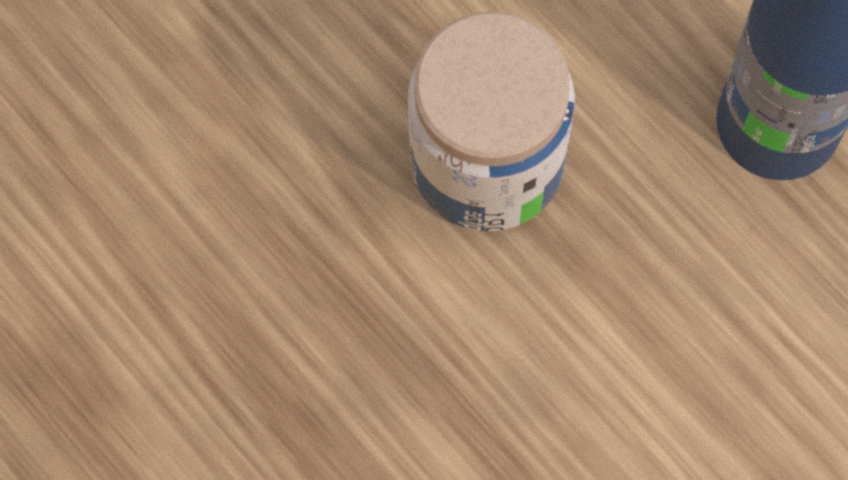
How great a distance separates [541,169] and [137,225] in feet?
0.657

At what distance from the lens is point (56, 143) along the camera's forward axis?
1.072 metres

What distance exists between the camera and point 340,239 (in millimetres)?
1057

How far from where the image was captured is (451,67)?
96.8 cm

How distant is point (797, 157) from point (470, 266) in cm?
15.8

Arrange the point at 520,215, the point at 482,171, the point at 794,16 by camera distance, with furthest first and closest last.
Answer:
the point at 520,215
the point at 482,171
the point at 794,16

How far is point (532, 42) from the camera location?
38.24 inches

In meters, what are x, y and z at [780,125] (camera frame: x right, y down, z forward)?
(0.157, -0.050, 0.995)

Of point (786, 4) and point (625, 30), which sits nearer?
point (786, 4)

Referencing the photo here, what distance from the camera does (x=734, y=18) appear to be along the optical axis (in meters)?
1.087

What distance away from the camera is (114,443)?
1030 millimetres

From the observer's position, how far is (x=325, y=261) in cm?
105.4

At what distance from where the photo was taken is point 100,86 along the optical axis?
1.080 m

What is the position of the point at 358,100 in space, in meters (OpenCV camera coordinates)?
(-0.031, -0.066, 1.077)

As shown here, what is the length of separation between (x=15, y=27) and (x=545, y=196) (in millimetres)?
270

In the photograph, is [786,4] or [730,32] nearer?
[786,4]

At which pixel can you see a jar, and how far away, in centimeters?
(489, 120), 96.1 centimeters

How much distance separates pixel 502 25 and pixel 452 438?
192 millimetres
